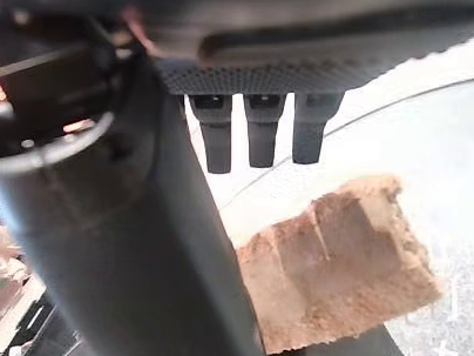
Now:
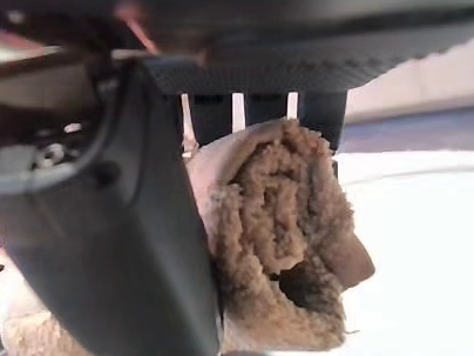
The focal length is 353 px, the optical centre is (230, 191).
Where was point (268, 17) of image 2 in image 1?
on the gripper
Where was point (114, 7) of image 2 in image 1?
on the gripper
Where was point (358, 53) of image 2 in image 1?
on the gripper
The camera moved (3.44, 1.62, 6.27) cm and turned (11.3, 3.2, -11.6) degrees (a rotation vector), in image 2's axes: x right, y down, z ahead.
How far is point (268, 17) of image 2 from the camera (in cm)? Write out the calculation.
Same point in image 1: it moves with the camera, so can't triangulate
Estimated depth: about 5.4 cm
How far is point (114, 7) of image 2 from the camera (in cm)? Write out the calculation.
Same point in image 1: it moves with the camera, so can't triangulate
Estimated depth: about 5.1 cm
